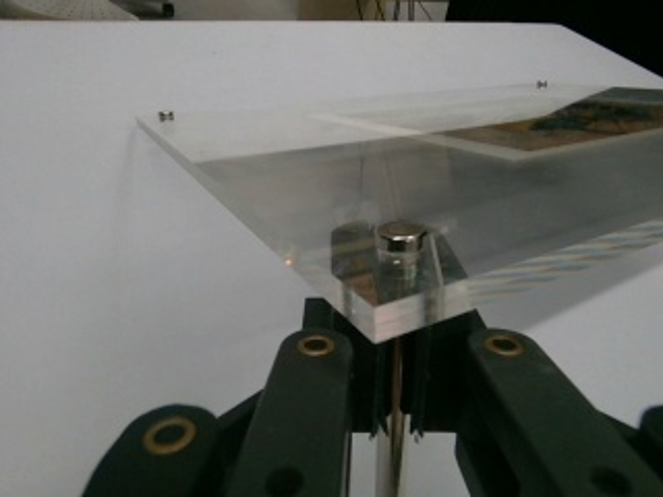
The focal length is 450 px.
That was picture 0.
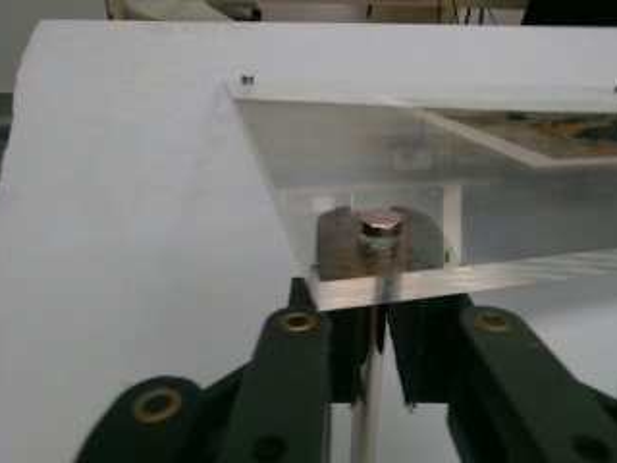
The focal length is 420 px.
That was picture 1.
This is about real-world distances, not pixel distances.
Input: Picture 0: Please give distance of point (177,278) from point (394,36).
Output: Approximately 13.7 in.
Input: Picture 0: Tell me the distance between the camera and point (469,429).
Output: That's 2.9 in.
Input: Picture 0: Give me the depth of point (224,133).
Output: 10.1 in or so.
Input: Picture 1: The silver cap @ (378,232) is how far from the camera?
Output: Roughly 3.4 in.
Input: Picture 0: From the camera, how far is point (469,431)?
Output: Somewhere near 2.9 in.
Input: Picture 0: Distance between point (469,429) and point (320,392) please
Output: That's roughly 1.1 in.
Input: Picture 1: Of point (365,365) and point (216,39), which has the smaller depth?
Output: Point (365,365) is closer to the camera.
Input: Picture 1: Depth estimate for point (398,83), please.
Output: It's 12.3 in away.
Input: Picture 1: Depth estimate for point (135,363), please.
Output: I'd say 5.4 in.
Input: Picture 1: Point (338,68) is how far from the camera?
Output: About 12.6 in.
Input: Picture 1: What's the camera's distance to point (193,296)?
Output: Around 6.3 in.
